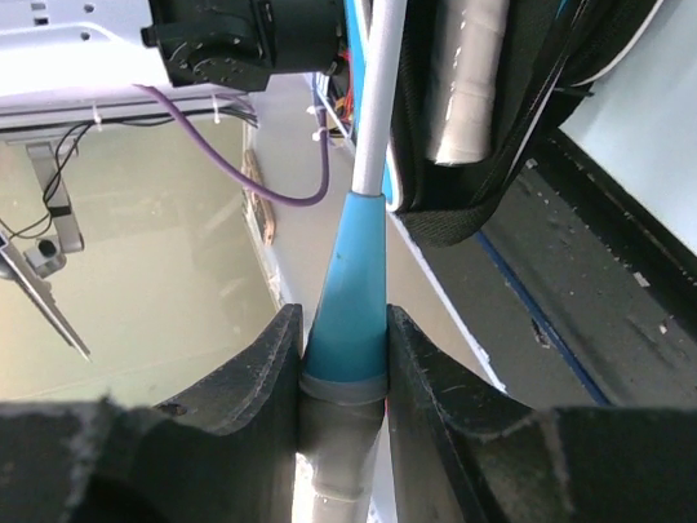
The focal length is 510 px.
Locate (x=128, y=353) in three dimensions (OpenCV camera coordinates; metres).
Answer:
(-0.407, 0.169, 0.931)

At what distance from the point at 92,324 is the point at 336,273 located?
904mm

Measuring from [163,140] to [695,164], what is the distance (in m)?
0.740

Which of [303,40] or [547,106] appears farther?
[303,40]

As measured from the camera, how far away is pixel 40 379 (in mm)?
883

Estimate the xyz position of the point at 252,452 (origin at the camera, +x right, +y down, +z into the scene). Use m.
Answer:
(-0.012, 0.024, 0.063)

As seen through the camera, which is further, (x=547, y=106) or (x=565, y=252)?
(x=565, y=252)

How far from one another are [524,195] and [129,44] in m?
0.265

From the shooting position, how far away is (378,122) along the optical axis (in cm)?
11.9

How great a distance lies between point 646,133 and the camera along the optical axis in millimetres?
189

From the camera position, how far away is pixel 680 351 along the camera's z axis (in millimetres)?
191

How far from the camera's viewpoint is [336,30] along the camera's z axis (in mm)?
385

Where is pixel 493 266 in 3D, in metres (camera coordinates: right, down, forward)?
(0.082, 0.003, 0.286)

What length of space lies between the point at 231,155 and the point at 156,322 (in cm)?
34.6

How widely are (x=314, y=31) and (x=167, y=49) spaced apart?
4.37 inches

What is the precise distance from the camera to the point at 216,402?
0.076 metres

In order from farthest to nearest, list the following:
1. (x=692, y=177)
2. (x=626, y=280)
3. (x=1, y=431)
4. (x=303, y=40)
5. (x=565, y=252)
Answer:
1. (x=303, y=40)
2. (x=565, y=252)
3. (x=626, y=280)
4. (x=692, y=177)
5. (x=1, y=431)

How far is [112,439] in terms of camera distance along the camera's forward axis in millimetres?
34

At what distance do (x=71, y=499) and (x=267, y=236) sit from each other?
75.8cm

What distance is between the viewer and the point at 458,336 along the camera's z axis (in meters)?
0.336

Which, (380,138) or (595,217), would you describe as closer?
(380,138)

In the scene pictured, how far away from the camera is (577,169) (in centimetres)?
22.4

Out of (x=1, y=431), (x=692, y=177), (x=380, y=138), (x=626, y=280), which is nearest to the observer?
(x=1, y=431)
